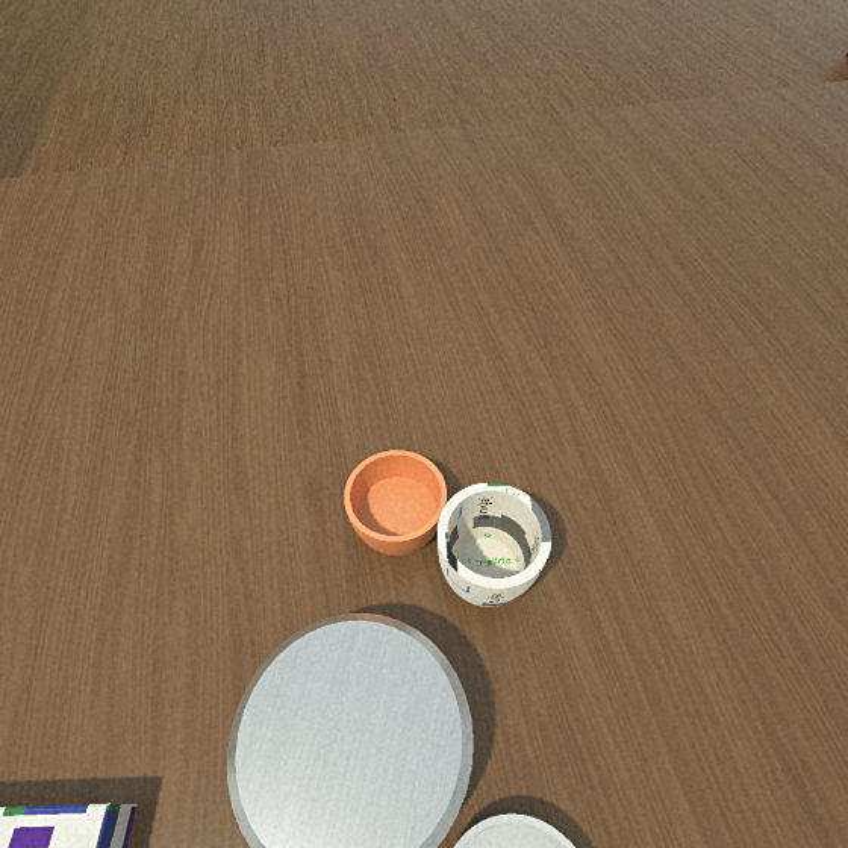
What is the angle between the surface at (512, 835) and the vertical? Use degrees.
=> approximately 89 degrees
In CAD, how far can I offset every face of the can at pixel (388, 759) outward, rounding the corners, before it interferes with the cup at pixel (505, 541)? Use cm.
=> approximately 2.3cm
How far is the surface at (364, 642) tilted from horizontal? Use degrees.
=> approximately 0 degrees
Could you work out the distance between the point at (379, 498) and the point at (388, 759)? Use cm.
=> approximately 11.7cm
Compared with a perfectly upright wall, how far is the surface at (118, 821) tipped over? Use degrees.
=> approximately 0 degrees
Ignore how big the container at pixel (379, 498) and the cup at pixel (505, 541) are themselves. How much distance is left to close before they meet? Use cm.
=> approximately 0.5cm
